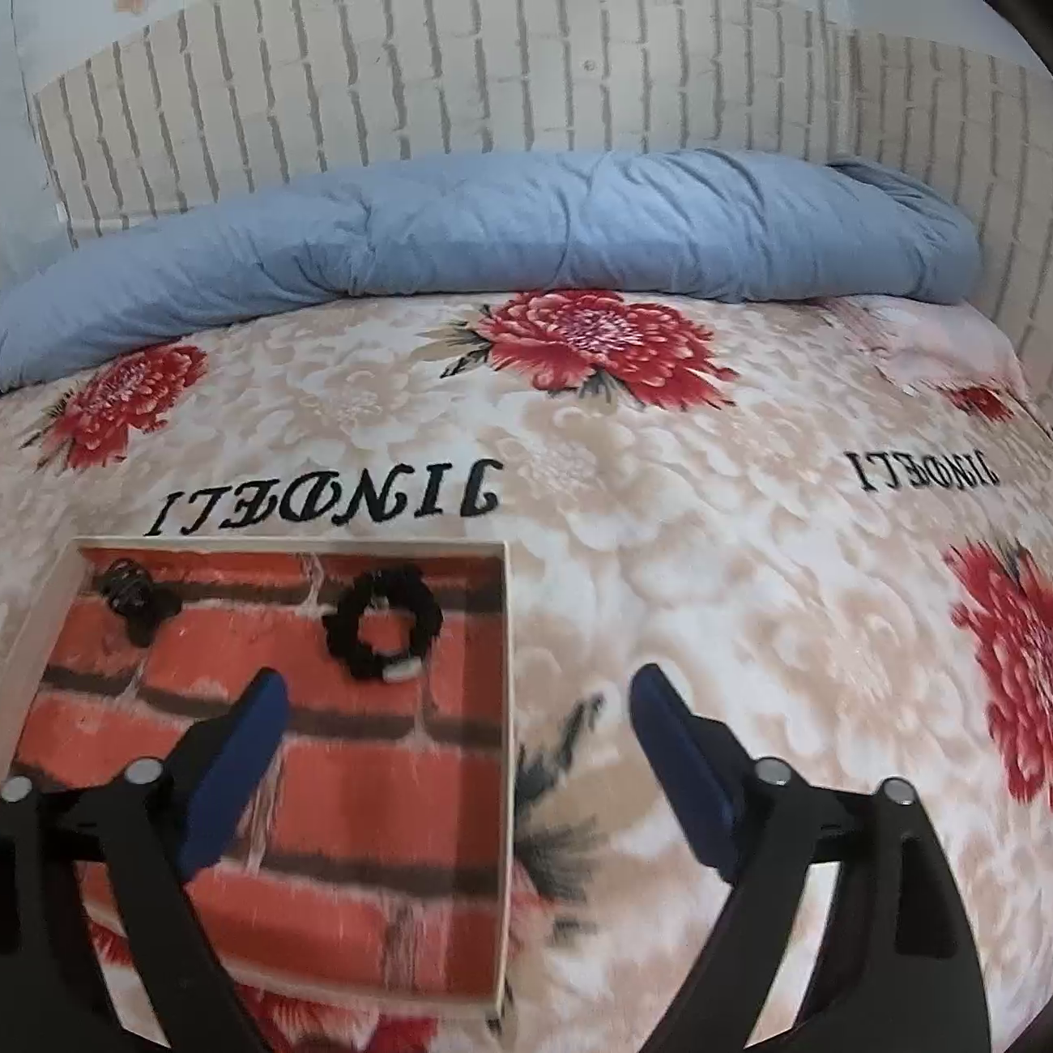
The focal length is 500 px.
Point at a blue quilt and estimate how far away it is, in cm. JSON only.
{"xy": [713, 224], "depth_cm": 48.5}
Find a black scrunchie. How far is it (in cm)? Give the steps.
Location: (402, 586)
Endpoints: (327, 635), (441, 614)
Size in the image = sqrt((441 - 327)^2 + (635 - 614)^2) = 116 px
Physical size: about 6.4 cm
Distance = focal length * physical size / size in the image = 500 * 6.4 / 116 = 27.6 cm
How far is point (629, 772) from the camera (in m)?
0.21
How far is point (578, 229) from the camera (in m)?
0.51
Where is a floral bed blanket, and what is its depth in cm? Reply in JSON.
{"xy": [861, 572], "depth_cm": 26.3}
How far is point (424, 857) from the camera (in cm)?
19.4
